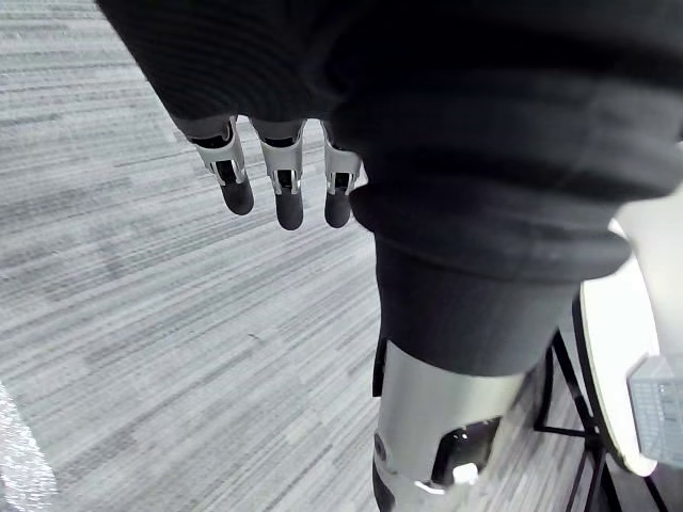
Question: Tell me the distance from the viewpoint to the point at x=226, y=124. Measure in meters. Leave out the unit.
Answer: 0.112

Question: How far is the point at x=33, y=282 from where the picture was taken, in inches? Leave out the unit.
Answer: 17.3

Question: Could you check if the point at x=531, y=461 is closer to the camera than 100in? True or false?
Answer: True

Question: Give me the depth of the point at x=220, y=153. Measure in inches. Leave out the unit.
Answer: 5.1

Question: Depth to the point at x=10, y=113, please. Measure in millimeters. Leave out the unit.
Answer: 453

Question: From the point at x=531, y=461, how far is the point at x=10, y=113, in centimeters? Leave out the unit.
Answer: 168.3

